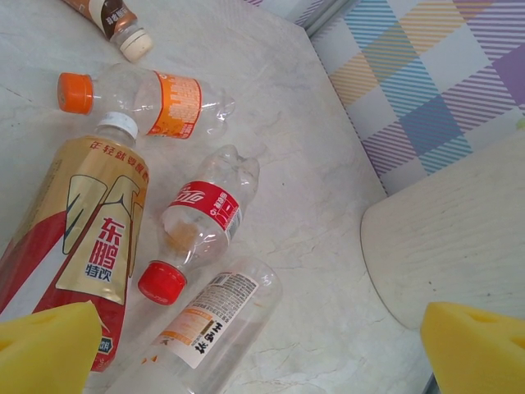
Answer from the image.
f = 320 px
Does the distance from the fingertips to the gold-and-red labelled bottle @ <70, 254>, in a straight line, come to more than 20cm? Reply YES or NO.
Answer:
NO
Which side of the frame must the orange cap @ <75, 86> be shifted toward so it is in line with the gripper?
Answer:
right
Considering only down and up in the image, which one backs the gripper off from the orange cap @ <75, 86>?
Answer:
down
